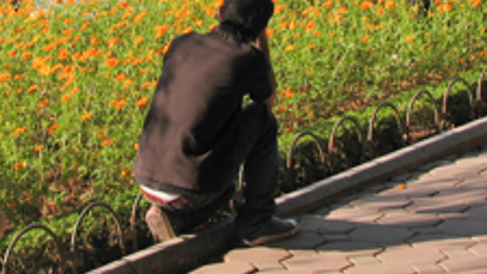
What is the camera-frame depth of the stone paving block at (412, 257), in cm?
444.1
